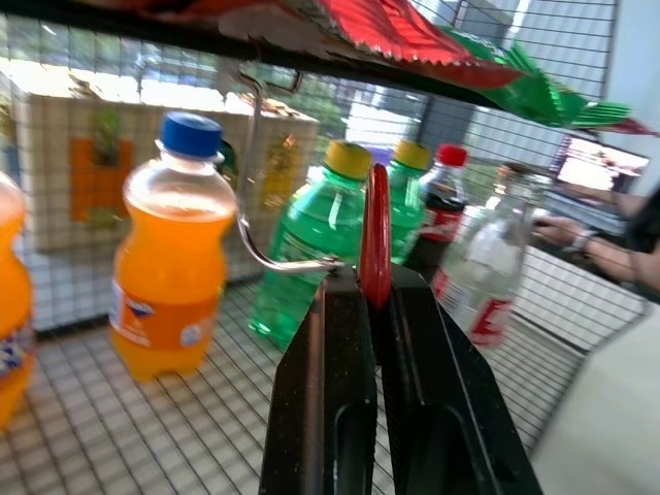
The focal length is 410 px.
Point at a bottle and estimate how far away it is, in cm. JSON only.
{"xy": [168, 284], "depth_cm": 21.6}
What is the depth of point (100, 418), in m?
0.22
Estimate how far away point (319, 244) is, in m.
0.26
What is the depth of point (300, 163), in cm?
46.4
